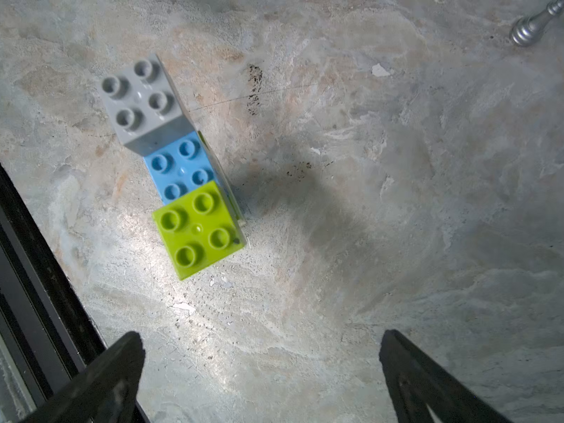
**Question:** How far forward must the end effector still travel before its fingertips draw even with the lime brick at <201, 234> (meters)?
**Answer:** 0.027 m from the fingertips.

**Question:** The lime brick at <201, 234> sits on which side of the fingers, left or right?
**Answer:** Left for the lime brick at <201, 234>.

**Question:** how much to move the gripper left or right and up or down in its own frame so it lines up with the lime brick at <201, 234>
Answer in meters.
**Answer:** It's 0.026 m left and 0.031 m up in the gripper's frame.

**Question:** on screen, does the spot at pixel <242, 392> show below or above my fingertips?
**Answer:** The spot at pixel <242, 392> appears below the fingertips in the picture.

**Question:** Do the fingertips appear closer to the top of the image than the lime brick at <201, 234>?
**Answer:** No.

